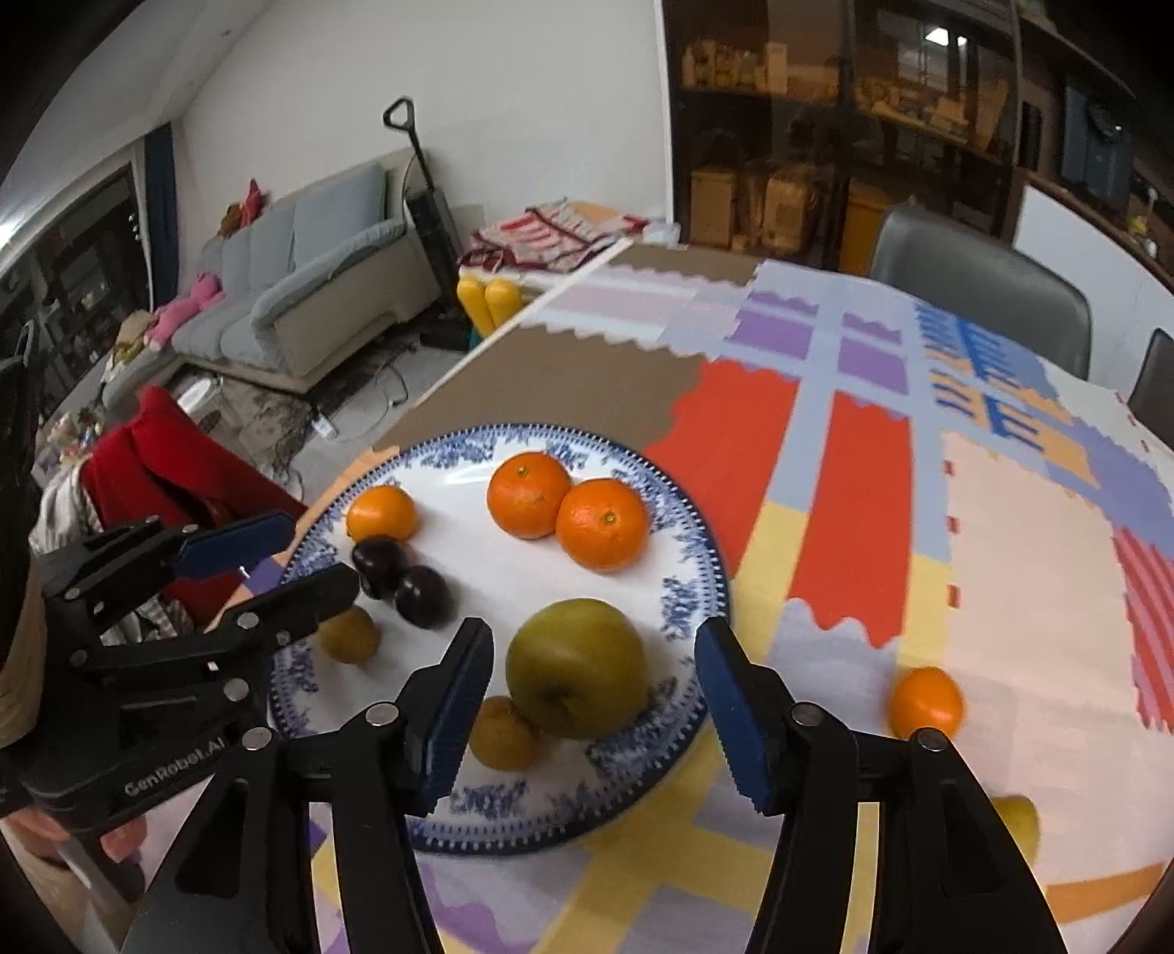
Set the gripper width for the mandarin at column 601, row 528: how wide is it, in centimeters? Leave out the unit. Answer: 3.8
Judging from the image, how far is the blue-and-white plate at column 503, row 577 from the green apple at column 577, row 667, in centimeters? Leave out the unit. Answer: 8.4
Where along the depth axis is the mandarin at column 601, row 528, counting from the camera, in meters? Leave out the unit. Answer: 0.180
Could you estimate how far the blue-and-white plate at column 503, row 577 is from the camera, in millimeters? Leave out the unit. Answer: 204
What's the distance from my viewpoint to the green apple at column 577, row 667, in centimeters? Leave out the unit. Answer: 13.0
